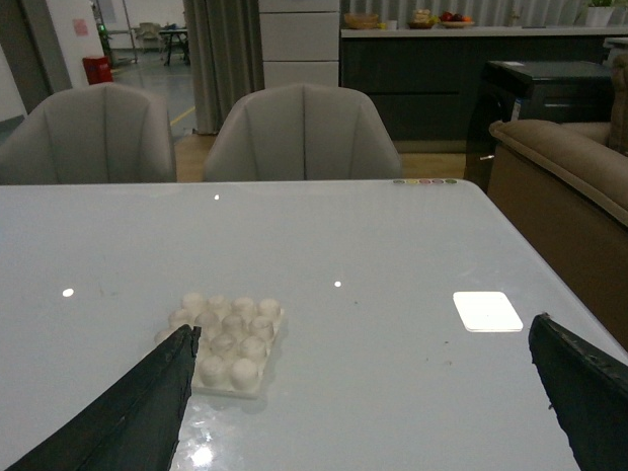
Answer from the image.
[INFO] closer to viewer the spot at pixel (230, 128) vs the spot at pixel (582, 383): spot at pixel (582, 383)
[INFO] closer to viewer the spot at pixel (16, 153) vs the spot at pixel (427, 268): spot at pixel (427, 268)
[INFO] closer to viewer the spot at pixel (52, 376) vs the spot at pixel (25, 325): spot at pixel (52, 376)
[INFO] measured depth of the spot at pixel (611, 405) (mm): 74
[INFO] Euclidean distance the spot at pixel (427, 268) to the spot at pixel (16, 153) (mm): 1057
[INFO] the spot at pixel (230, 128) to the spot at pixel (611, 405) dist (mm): 974
